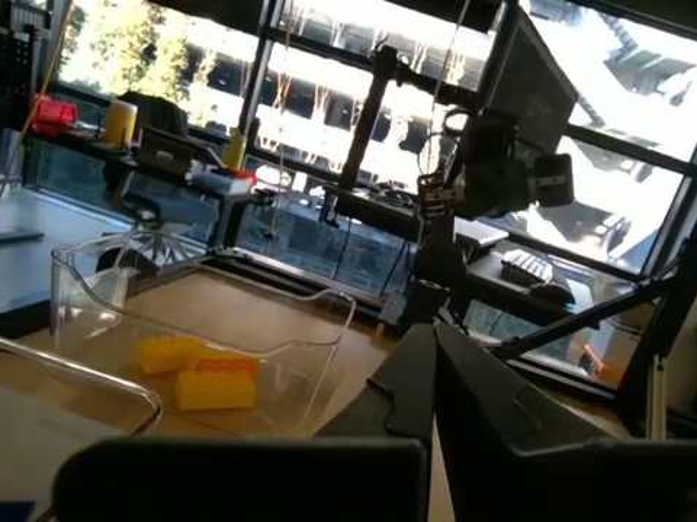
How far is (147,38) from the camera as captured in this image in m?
3.64

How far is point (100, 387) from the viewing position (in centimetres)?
45.0

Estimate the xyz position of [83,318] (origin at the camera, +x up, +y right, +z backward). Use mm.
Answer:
(-62, -284, -528)

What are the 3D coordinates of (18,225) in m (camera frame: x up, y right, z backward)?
(0.229, -2.124, -3.206)

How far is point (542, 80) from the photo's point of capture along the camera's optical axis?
115.2 centimetres

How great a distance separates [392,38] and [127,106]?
1.94 m

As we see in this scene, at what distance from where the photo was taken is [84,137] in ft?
7.18

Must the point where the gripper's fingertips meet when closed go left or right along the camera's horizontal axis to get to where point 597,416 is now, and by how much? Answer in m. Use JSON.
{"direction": "right", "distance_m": 0.360}

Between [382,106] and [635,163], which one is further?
[635,163]

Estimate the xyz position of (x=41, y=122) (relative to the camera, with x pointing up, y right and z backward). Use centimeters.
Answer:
(61.9, -136.4, -221.0)

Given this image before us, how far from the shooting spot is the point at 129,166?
6.882ft

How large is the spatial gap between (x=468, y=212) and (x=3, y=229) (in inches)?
132.90

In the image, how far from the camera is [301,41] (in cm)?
350.0

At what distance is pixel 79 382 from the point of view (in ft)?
1.47

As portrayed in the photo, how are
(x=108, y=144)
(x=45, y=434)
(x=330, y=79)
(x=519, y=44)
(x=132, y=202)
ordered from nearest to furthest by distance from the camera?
1. (x=45, y=434)
2. (x=519, y=44)
3. (x=108, y=144)
4. (x=132, y=202)
5. (x=330, y=79)

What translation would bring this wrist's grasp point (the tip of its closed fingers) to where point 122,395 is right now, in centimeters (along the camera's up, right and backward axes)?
(-10.5, -22.8, -34.4)

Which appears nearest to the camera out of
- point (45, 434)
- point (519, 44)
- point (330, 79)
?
point (45, 434)

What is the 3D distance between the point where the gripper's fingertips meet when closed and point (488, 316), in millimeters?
1095

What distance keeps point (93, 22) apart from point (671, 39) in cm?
415.7

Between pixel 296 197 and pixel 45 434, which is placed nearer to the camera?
pixel 45 434

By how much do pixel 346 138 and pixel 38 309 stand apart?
321.8cm

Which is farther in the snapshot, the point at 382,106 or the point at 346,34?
the point at 346,34

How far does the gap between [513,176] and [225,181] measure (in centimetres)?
170.3

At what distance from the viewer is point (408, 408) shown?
6.6 centimetres

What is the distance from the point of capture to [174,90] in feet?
12.05

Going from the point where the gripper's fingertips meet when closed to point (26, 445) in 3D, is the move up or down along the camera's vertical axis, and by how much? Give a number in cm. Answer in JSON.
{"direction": "down", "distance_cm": 11.1}

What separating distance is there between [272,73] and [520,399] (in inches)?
150.73
